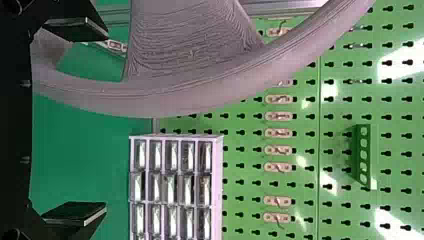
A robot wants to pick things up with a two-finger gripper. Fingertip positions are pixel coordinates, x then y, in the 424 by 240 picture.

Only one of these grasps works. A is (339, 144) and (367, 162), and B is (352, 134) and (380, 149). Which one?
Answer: B

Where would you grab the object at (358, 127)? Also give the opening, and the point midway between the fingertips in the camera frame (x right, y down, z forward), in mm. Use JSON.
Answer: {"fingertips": [[352, 157], [379, 151]], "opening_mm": 68, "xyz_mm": [401, 86, 562]}

